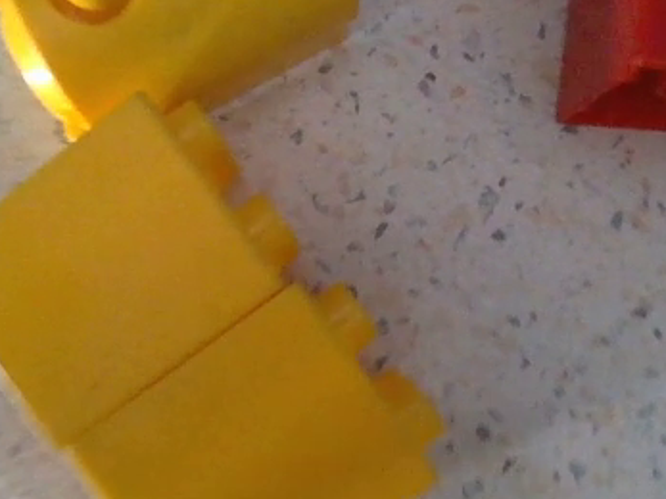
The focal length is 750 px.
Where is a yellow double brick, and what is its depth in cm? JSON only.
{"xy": [179, 359], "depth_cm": 9.8}
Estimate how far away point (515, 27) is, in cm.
12.1
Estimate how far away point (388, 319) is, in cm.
12.6
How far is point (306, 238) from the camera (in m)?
0.127
